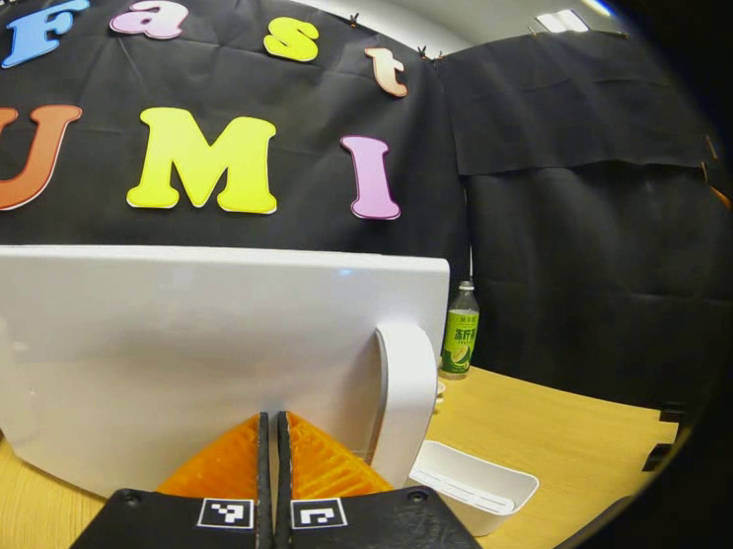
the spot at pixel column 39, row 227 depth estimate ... 342 mm
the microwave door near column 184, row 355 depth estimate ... 113 mm
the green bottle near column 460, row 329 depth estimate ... 555 mm
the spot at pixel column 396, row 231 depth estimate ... 895 mm
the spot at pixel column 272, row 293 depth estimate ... 127 mm
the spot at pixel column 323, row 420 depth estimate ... 140 mm
